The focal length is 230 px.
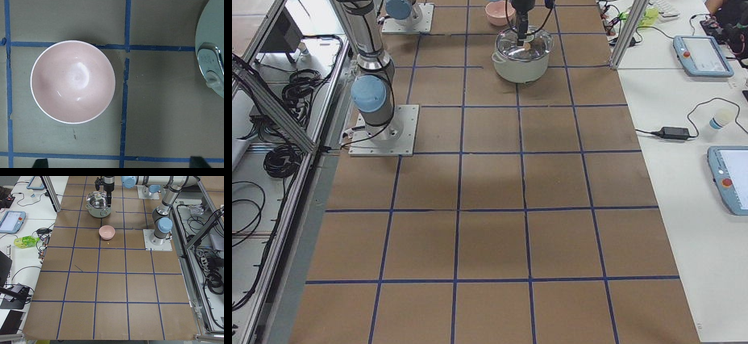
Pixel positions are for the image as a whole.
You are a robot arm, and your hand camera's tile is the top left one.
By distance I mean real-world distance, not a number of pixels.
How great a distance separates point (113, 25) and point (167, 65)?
0.136 metres

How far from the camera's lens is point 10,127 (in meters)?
0.481

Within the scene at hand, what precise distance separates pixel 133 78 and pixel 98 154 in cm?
18.1

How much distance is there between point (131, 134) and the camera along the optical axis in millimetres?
494

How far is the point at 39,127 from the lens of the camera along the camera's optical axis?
0.484 metres

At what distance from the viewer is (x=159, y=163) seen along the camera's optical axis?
19.97 inches

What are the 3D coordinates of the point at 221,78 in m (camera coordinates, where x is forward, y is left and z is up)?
(0.366, -0.169, 0.008)

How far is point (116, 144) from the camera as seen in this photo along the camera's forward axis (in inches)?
19.54

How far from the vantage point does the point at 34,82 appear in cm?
40.5

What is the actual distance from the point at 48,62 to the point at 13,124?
0.163 metres

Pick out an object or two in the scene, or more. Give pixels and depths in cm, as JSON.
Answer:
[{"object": "empty pink bowl", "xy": [72, 82], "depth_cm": 46.5}]

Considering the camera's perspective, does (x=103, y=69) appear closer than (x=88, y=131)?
Yes

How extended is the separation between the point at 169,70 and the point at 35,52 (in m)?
0.273

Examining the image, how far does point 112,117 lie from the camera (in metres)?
0.486

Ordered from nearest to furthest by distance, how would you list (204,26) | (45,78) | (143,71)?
(204,26) → (45,78) → (143,71)

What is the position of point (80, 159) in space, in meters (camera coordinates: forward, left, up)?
(0.499, 0.068, -0.163)

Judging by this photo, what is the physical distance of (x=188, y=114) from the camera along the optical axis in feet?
1.609
